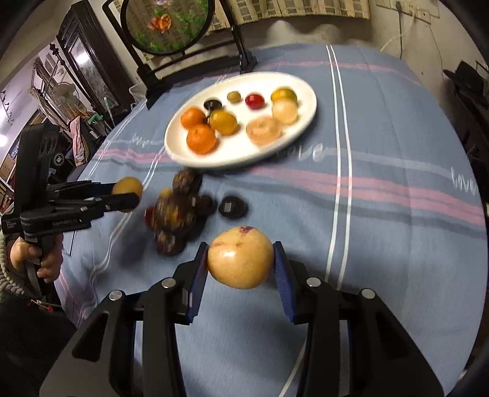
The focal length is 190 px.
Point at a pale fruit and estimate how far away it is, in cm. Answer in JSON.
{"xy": [240, 255], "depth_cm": 9.8}
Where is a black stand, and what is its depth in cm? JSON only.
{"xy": [247, 61], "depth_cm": 39.3}
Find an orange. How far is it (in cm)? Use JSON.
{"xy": [201, 137], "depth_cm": 24.9}
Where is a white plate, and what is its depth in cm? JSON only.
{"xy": [235, 149], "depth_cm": 26.1}
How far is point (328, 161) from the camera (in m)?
0.20
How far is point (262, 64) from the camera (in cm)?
41.5
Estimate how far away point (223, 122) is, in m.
0.26
